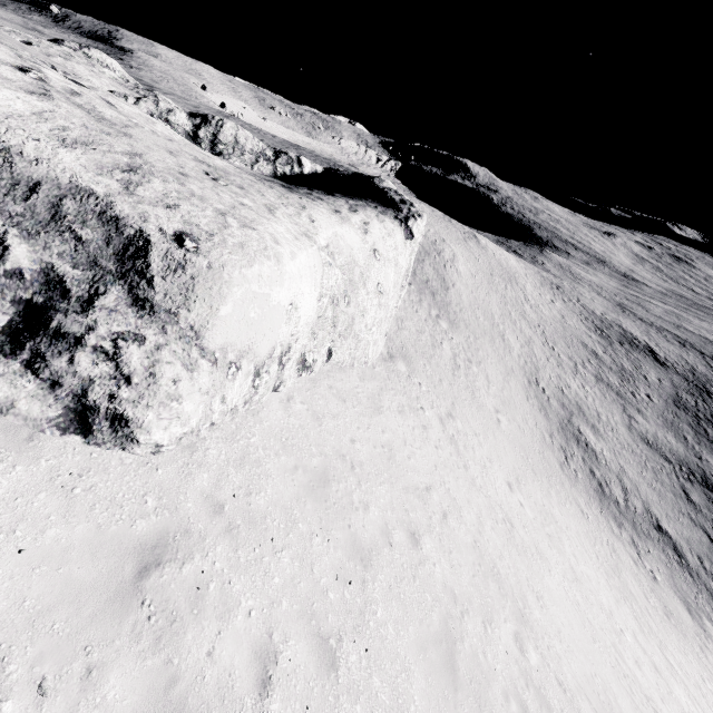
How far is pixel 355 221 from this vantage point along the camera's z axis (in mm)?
15586

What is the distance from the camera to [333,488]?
8.61 m

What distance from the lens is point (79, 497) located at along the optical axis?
4828 mm

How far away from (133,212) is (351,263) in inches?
344

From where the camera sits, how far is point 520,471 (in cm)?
2325

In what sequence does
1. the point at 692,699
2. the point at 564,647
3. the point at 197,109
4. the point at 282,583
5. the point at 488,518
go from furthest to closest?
the point at 197,109 → the point at 692,699 → the point at 488,518 → the point at 564,647 → the point at 282,583

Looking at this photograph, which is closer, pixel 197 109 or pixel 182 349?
pixel 182 349

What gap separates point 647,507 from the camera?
102 ft

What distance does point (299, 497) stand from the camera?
760 cm

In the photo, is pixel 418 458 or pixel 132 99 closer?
pixel 418 458

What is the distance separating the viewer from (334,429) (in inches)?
423

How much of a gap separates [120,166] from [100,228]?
1.63 metres

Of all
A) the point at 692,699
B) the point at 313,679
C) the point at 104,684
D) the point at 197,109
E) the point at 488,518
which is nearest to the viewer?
the point at 104,684

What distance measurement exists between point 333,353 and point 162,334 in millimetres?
8248

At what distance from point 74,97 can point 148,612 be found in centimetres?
1061

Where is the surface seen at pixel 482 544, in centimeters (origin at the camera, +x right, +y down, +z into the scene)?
(428, 636, 1208)

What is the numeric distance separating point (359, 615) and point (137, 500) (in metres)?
4.28

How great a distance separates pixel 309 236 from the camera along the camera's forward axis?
1112 cm

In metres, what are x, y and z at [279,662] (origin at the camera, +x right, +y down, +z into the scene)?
(-1.07, 4.24, 4.94)

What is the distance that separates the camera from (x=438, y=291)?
35.8 meters

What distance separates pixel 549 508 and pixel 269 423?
21.1 metres

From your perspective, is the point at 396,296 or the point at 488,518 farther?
the point at 396,296

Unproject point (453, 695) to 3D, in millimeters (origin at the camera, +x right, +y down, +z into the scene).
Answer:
(1767, 6148, 6461)
